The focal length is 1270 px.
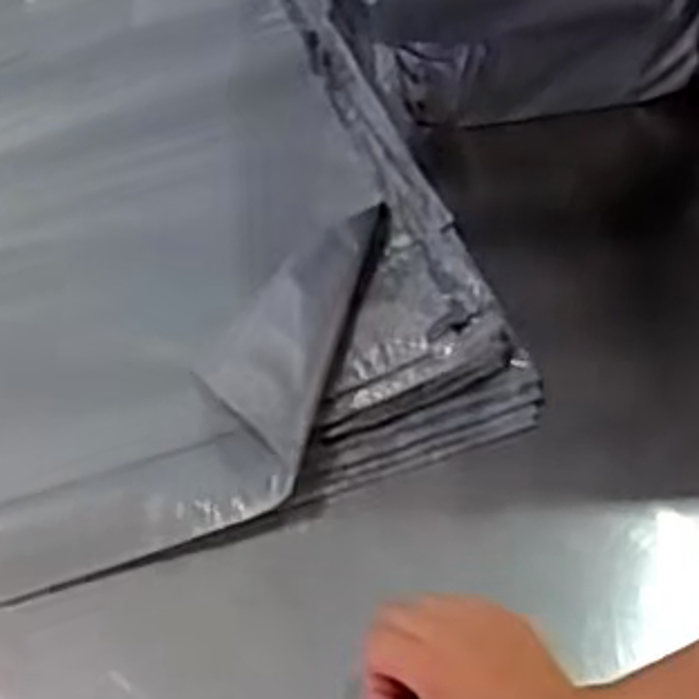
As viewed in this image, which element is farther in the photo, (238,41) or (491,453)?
(238,41)

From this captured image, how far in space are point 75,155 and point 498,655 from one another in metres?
0.493

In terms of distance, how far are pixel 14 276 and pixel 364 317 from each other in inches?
9.65

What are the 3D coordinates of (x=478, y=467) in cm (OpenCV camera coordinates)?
(7.8, 7.2, 78.4)

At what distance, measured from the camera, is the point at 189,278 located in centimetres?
84.4

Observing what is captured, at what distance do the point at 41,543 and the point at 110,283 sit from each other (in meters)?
0.191

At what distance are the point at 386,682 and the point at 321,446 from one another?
0.165 metres

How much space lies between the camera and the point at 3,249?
0.886 m

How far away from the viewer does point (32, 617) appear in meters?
0.726

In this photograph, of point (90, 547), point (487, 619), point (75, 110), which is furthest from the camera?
point (75, 110)

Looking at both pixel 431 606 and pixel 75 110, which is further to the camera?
pixel 75 110

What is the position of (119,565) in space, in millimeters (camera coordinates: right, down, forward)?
(-135, 127, 744)

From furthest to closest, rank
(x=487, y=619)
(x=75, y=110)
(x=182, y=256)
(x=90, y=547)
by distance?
(x=75, y=110) → (x=182, y=256) → (x=90, y=547) → (x=487, y=619)

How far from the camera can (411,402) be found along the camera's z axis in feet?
2.611

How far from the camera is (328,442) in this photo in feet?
2.574

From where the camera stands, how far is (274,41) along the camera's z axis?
0.998 meters

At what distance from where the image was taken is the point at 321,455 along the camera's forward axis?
0.782 m

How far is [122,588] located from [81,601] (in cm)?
2.4

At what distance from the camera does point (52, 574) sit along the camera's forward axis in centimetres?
74.1

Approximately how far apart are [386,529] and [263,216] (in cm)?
23.9

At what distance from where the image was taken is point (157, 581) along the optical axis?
73.9 cm

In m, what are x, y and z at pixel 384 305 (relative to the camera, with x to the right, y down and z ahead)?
(0.022, -0.029, 0.833)
